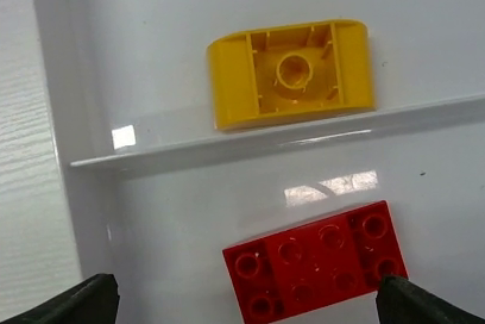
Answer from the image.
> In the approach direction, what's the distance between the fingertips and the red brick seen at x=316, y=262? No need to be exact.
The red brick seen at x=316, y=262 is 2 cm ahead.
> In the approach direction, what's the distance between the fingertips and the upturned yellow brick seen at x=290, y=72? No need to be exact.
The upturned yellow brick seen at x=290, y=72 is 7 cm ahead.
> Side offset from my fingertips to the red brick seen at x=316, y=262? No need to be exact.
3 cm right, roughly.
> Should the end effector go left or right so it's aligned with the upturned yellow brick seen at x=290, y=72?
Pretty sure it's right.
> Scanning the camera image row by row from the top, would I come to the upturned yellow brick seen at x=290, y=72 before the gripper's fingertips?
Yes.
